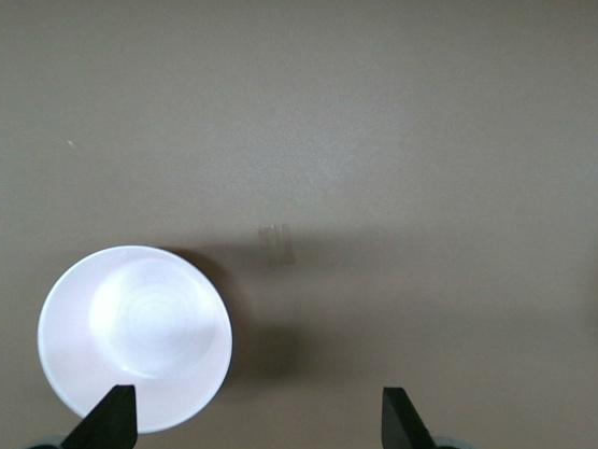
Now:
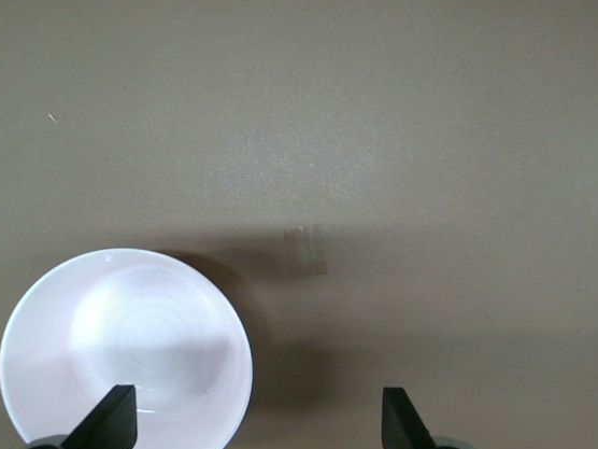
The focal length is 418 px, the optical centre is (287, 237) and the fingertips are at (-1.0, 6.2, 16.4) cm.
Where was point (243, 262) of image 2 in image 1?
[226, 255]
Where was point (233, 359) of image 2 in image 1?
[219, 334]
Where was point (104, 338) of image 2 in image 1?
[117, 319]
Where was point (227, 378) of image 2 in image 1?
[214, 350]
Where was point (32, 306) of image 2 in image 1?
[61, 294]
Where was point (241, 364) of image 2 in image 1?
[224, 339]
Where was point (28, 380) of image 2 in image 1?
[61, 356]
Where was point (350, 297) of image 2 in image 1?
[315, 283]
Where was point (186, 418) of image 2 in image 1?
[182, 381]
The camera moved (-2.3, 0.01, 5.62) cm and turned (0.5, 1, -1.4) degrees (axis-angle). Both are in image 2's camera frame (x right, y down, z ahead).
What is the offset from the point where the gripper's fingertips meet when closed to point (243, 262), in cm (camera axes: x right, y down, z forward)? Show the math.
Same point in image 1: (226, 255)
Lens distortion: small
Without the rotation = (226, 255) rotated by (-0.5, -1, 1.4) degrees = (218, 257)
Shift in x = 218 - 243 = -25 px
Pixels from centre = 218 - 287 = -69 px
Depth = (focal length * move right - pixels from centre * move ahead) / shift = (418 * (-2.3) - (-69) * 5.62) / (-25) = (-961.4 - (-387.78)) / (-25) = -573.62 / (-25) = 22.9 cm
Right of the camera = (x - centre x) * depth / focal length = (243 - 287) * 22.9 / 418 = -2.4 cm
Down from the camera = (y - centre y) * depth / focal length = (262 - 237) * 22.9 / 418 = 1.4 cm
From the fingertips = (right, down, depth) - fingertips = (-2.4, 1.4, 22.9) - (-1.0, 6.2, 16.4) = (-1.4, -4.8, 6.5) cm
Between the fingers? no
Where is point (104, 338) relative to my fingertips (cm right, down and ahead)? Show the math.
Same point in image 1: (117, 319)
Lens distortion: small
Without the rotation = (117, 319) rotated by (-0.5, -1, 1.4) degrees = (106, 319)
Shift in y = 319 - 338 = -19 px
Pixels from centre = 319 - 237 = 82 px
Depth = (focal length * move down - pixels from centre * move ahead) / shift = (418 * 0.01 - 82 * 5.62) / (-19) = (4.18 - 460.84) / (-19) = -456.66 / (-19) = 24.0 cm
Right of the camera = (x - centre x) * depth / focal length = (104 - 287) * 24.0 / 418 = -10.5 cm
Down from the camera = (y - centre y) * depth / focal length = (338 - 237) * 24.0 / 418 = 5.8 cm
From the fingertips = (right, down, depth) - fingertips = (-10.5, 5.8, 24.0) - (-1.0, 6.2, 16.4) = (-9.5, -0.4, 7.6) cm
Between the fingers? no
